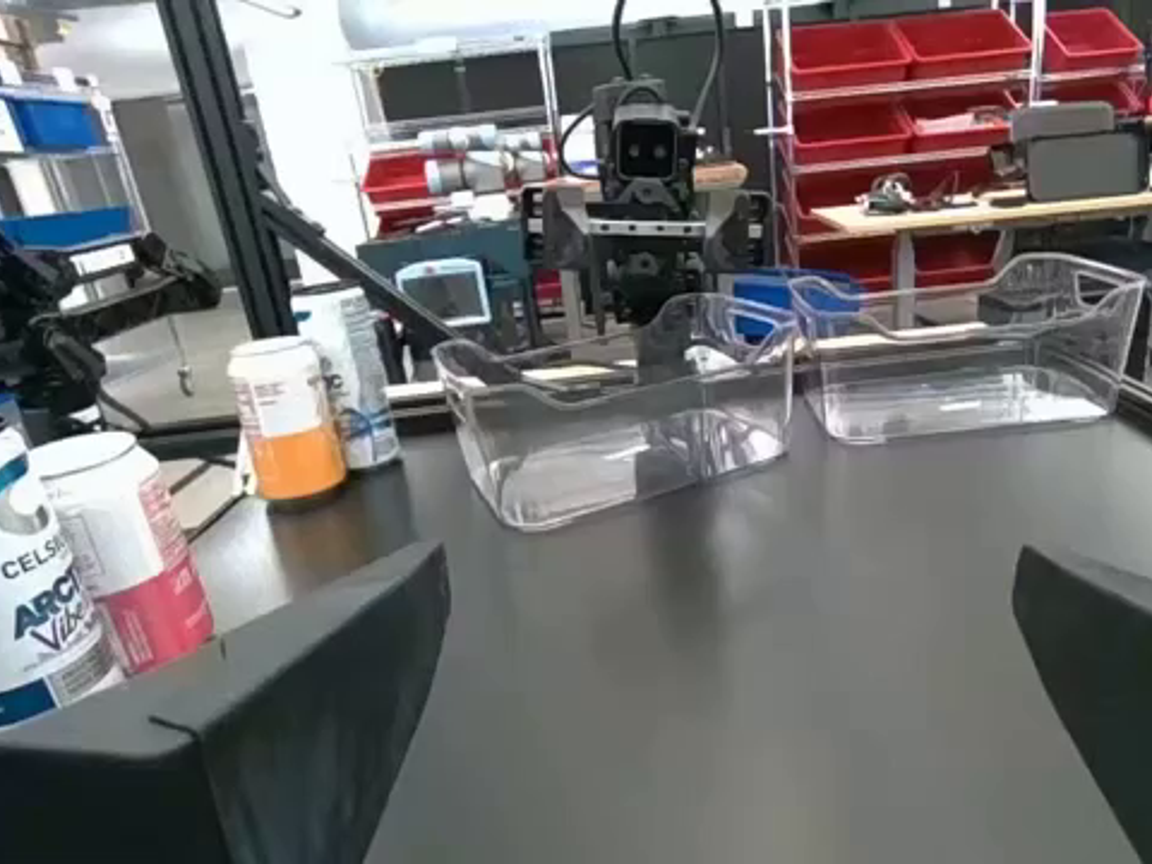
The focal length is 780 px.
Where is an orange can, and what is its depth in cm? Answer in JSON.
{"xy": [277, 363], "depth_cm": 57.7}
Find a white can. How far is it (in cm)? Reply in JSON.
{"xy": [3, 620], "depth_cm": 32.0}
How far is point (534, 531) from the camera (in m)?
0.521
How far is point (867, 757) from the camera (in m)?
0.307
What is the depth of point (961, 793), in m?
0.286
